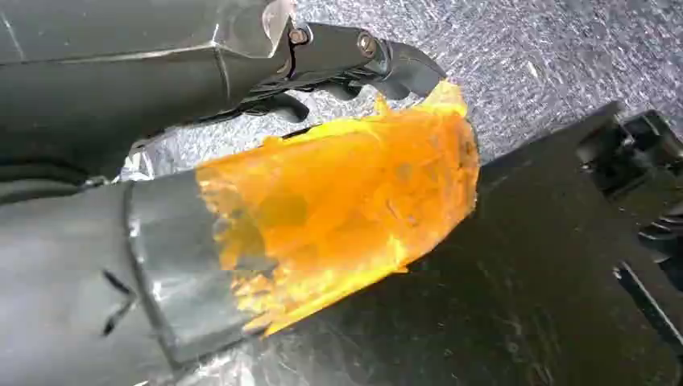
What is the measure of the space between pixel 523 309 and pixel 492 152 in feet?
1.64

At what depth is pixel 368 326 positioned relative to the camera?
0.09 metres

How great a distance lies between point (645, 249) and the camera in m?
0.12

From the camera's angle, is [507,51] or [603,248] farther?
[507,51]

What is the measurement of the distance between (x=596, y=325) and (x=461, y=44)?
0.55 metres

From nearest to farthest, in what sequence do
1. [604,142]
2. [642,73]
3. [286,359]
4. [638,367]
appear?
1. [286,359]
2. [638,367]
3. [604,142]
4. [642,73]

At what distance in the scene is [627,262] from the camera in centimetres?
11.9

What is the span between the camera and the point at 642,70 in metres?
0.44

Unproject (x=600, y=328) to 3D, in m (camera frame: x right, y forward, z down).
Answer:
(0.077, 0.104, 0.041)

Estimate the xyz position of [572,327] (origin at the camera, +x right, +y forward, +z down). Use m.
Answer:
(0.066, 0.100, 0.039)

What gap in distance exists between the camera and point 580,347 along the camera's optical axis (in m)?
0.10

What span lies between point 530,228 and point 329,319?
0.07 metres

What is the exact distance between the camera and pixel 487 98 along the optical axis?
54.6 centimetres

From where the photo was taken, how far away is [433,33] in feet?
1.91

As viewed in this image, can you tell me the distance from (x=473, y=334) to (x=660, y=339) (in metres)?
0.07

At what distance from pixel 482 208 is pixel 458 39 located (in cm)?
54.0

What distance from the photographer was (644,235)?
5.69 inches

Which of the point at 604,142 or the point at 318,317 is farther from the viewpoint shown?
the point at 604,142

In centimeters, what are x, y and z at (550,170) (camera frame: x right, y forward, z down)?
(7.3, 12.3, -0.9)

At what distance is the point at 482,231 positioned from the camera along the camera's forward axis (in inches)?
4.07

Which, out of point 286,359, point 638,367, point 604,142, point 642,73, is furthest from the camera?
point 642,73

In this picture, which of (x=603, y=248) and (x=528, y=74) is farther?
(x=528, y=74)

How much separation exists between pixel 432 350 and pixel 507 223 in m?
0.05
